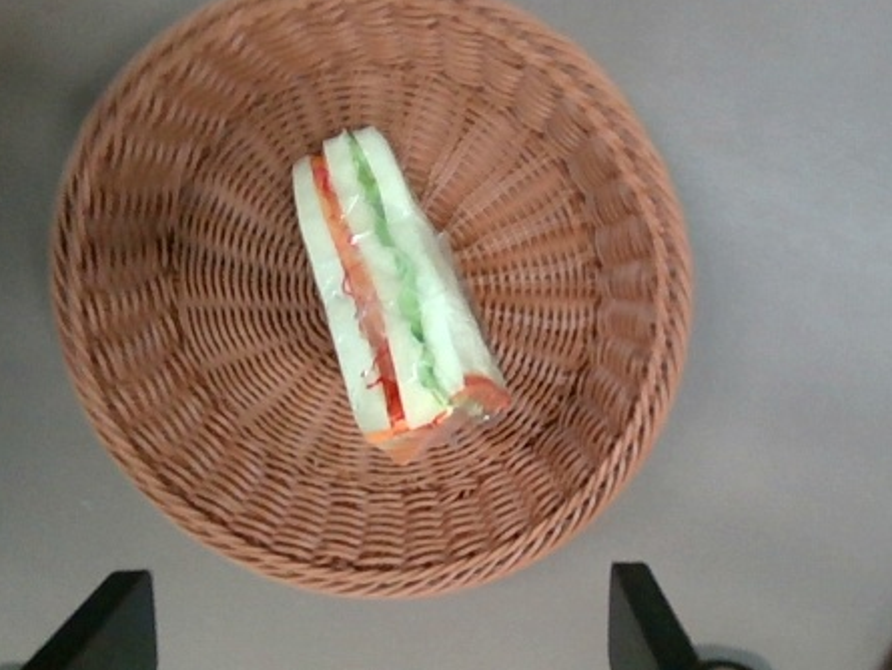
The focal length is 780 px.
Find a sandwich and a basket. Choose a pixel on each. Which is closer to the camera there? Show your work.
Sandwich: pixel (391, 287), depth ≈ 31.0 cm
Basket: pixel (211, 478), depth ≈ 39.6 cm
Comparison: 31.0 < 39.6
Answer: sandwich
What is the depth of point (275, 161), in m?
0.38
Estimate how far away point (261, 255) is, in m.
0.39
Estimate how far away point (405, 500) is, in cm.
41.8
